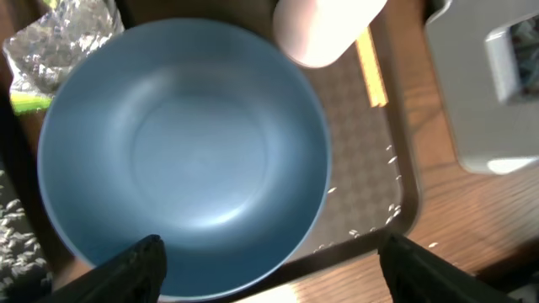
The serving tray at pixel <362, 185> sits 198 mm from the gripper's fingertips.
